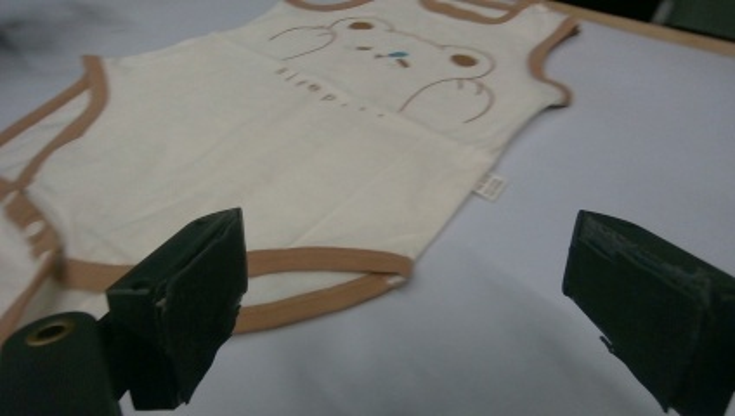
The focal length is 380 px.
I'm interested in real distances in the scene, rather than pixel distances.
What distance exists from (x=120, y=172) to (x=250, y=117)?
81 millimetres

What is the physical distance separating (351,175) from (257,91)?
0.116 metres

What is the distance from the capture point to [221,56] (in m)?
0.308

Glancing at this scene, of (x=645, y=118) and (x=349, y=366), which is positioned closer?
(x=349, y=366)

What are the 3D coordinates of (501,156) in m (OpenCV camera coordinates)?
(0.076, -0.029, 0.213)

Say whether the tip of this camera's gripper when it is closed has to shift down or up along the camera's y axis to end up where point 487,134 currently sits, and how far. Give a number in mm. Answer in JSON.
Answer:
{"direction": "up", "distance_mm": 51}

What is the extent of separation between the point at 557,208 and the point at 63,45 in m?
0.413

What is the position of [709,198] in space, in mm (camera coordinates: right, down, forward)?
(172, -5, 188)

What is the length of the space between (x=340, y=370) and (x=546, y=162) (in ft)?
0.517

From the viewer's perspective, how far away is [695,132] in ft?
0.748

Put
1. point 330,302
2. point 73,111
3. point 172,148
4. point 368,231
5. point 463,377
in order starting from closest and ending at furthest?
point 463,377 < point 330,302 < point 368,231 < point 172,148 < point 73,111

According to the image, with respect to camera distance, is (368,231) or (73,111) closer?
(368,231)

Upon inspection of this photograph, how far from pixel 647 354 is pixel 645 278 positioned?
14 millimetres

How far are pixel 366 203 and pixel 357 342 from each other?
0.232 ft

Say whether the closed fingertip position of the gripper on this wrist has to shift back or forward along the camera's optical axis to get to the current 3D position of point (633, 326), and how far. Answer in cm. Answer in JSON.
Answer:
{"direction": "back", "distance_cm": 4.1}

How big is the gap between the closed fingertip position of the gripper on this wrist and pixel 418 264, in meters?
0.055

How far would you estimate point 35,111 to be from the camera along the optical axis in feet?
0.827

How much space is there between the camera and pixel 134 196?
0.634ft

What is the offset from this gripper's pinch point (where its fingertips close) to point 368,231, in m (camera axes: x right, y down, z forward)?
(-0.008, 0.005, 0.063)

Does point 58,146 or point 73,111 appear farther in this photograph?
point 73,111

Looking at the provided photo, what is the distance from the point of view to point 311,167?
0.681 ft

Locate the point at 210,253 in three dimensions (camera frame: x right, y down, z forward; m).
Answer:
(-0.031, 0.009, 0.074)

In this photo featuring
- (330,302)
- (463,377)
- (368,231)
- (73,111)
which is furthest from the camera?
(73,111)

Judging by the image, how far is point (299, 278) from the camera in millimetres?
158

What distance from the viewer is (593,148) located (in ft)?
0.716

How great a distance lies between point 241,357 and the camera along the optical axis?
5.35 inches

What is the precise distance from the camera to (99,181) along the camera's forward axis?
0.201 metres
